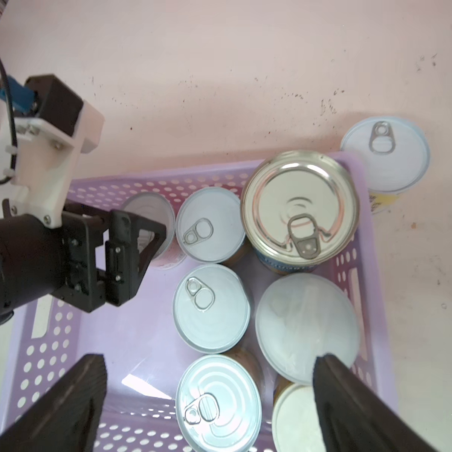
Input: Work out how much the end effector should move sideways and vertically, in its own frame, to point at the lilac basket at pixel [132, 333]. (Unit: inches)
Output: 4.1 left; 6.5 down
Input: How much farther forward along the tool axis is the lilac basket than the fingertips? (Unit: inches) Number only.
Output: 6.4
